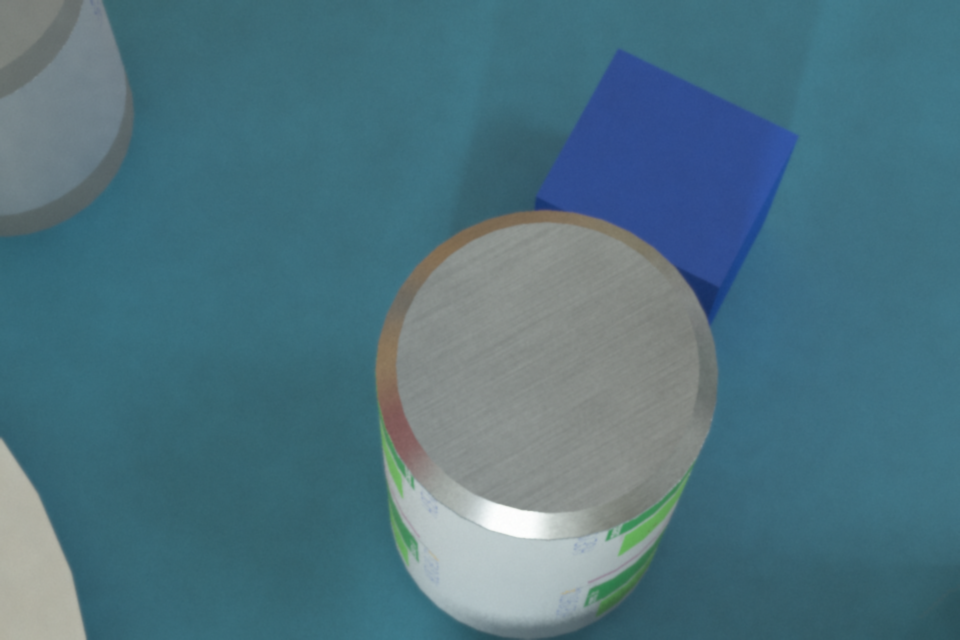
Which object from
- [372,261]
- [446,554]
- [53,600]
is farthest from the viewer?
[372,261]

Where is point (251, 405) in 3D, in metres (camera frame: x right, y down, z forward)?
(-0.056, 0.021, 0.546)

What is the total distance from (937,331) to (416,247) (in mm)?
132

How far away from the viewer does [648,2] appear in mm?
581

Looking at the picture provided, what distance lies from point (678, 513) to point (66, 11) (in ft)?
0.618

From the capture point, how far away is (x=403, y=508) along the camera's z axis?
0.464m

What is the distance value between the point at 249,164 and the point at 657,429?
0.183m

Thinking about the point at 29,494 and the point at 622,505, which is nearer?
the point at 622,505

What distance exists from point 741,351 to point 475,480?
6.02 inches

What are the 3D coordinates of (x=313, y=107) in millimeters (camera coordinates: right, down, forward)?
(-43, -55, 570)

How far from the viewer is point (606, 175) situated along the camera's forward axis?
0.505 metres

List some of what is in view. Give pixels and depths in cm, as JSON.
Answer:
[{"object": "block", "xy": [672, 171], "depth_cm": 50.5}]

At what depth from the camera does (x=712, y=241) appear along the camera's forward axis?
50.0 cm

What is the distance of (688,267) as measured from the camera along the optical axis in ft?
1.635

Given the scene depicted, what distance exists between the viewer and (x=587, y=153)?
50.6cm

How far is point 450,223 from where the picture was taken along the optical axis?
1.841 feet

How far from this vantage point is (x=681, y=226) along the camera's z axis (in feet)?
1.644

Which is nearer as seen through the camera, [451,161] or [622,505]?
[622,505]
